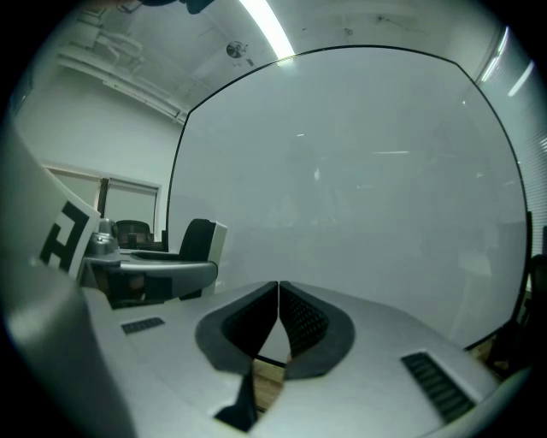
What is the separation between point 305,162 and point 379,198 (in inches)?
5.29

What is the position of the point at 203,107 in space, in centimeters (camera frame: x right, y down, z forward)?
(-29.6, -45.7, 39.5)

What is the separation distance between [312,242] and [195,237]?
0.546 feet

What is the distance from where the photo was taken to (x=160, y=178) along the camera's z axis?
4.856 feet

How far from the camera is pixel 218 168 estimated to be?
29.9cm

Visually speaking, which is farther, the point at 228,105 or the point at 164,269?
the point at 228,105

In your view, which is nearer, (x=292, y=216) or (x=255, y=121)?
(x=292, y=216)

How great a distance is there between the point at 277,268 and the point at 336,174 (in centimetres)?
18.5

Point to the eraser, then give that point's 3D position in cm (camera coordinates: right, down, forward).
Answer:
(201, 240), at (-8.8, 2.7, 13.9)

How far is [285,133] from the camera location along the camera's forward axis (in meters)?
0.232

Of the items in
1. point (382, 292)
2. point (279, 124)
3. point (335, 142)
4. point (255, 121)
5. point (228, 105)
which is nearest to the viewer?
point (382, 292)

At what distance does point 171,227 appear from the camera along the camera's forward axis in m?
0.386

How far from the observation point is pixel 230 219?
26.8 centimetres

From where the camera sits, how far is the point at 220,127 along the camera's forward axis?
12.60 inches

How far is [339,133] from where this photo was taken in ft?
0.624

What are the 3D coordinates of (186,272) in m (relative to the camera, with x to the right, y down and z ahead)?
(-0.083, 0.051, 0.101)

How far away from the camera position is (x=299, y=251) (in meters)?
0.204

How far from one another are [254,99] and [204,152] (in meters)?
0.209
